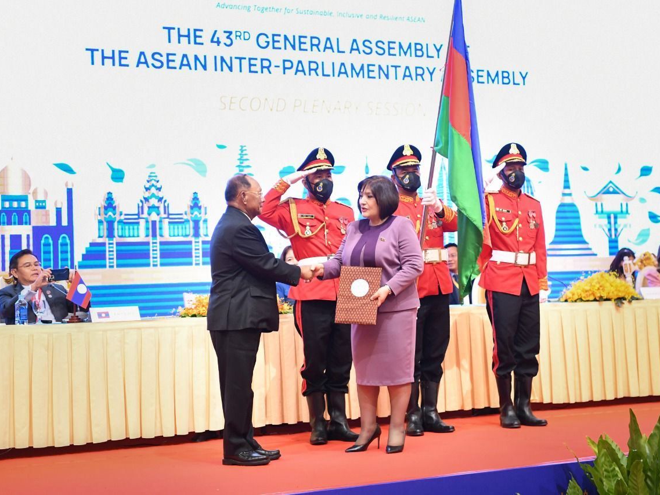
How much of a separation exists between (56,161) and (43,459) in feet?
7.06

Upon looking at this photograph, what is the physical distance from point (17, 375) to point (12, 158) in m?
1.77

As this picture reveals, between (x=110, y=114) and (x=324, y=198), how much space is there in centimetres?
196

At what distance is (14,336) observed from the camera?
4280 millimetres

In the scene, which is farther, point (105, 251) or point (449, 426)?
point (105, 251)

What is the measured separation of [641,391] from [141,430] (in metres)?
3.41

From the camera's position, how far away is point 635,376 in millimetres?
5306

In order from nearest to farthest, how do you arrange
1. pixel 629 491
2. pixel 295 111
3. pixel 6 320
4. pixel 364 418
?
pixel 629 491 < pixel 364 418 < pixel 6 320 < pixel 295 111

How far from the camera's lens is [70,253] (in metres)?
5.46

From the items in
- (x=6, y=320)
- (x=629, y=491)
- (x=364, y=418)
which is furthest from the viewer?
(x=6, y=320)

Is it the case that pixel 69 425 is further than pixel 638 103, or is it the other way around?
pixel 638 103

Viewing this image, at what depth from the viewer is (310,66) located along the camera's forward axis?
594cm

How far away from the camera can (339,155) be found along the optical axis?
19.7 feet

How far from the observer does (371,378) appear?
382cm

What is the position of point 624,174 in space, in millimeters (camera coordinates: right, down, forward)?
(2619, -650, 6694)

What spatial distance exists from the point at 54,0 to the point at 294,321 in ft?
9.58

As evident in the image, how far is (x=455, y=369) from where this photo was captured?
16.4 ft

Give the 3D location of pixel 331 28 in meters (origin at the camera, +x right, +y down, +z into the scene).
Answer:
(0.01, -1.73, 6.00)

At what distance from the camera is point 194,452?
13.9 ft

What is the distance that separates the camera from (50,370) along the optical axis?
432 cm

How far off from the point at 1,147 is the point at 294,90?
7.08ft

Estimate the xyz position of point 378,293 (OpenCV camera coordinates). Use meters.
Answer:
(0.24, 0.23, 3.67)
